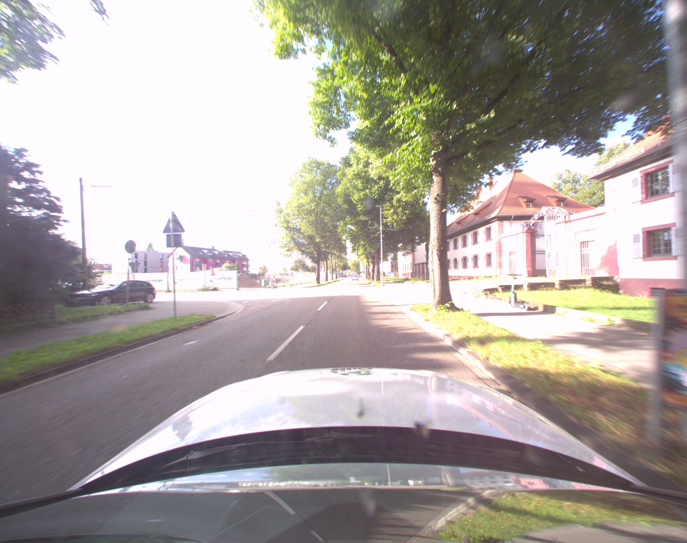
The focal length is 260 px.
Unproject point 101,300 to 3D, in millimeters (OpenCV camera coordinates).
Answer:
(-12067, 1454, 12587)

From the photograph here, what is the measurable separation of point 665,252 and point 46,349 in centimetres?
2334

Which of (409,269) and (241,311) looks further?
(409,269)

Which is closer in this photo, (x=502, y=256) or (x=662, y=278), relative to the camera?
(x=662, y=278)

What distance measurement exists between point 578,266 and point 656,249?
4.60 meters

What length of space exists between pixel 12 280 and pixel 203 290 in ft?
56.1

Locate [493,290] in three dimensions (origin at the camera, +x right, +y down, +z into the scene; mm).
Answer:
(8198, 1137, 14516)

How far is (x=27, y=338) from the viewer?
6543mm

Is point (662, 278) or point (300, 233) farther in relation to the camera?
point (300, 233)

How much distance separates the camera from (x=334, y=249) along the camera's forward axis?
54148 millimetres

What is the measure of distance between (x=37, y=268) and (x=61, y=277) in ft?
2.02

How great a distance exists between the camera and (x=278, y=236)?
3737cm

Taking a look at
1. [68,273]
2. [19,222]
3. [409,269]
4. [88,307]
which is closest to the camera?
[19,222]

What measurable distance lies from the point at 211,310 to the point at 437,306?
934 centimetres

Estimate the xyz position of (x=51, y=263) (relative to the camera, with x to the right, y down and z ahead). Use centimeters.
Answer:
(-977, -22, 847)

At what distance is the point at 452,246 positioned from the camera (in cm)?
4003

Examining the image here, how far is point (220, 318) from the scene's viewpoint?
9417 mm

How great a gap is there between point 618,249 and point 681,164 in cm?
1821

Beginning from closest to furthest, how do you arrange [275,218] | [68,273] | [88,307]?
[68,273]
[88,307]
[275,218]

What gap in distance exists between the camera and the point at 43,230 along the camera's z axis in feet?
25.6

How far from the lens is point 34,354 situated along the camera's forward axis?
4765 millimetres

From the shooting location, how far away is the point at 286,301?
14.4 m

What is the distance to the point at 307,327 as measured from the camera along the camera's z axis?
7.12 meters
